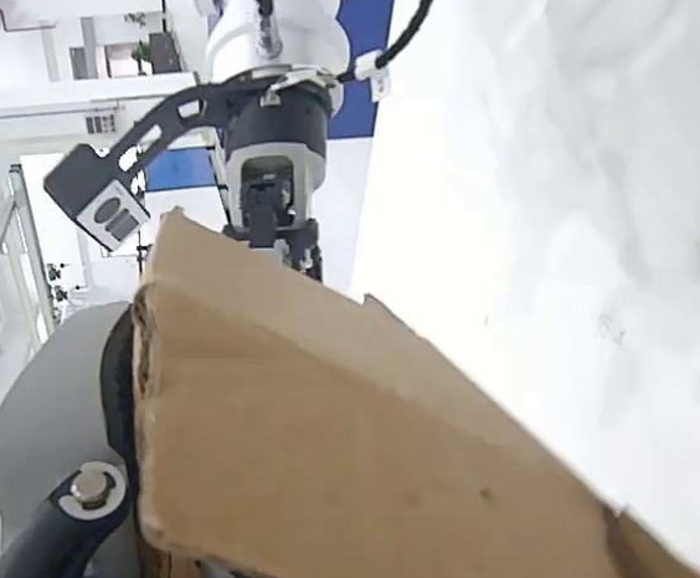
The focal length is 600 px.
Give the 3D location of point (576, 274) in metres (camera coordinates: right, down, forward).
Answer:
(0.138, -0.007, 0.421)

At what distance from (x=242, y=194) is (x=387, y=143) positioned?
1.363 ft

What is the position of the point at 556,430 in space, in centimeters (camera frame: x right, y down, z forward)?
(13.8, 9.7, 44.2)

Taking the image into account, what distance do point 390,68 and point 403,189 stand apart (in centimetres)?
12.7

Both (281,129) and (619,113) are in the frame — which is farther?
(619,113)

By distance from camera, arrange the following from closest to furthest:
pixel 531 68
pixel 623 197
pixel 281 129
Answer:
pixel 281 129 → pixel 623 197 → pixel 531 68

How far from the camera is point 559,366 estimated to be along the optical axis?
0.44 metres

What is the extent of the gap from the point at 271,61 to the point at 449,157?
0.909 feet

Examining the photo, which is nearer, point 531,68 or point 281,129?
point 281,129

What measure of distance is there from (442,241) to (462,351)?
10.2cm

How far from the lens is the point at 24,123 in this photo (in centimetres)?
479.0

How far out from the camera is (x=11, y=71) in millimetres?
6491

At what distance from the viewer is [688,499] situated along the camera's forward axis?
33.9 centimetres

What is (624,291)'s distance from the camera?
1.260 ft

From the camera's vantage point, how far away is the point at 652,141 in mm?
363

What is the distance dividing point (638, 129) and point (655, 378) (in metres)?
0.13

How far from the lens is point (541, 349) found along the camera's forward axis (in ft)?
1.50

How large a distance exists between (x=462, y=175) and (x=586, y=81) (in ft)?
0.50

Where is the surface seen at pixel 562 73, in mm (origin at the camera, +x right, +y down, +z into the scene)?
(128, -131, 428)

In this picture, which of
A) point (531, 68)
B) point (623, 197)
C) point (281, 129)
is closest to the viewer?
point (281, 129)

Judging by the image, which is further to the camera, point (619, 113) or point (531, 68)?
point (531, 68)

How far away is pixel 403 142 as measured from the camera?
2.165 feet

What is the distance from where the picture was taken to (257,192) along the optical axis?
0.993 feet
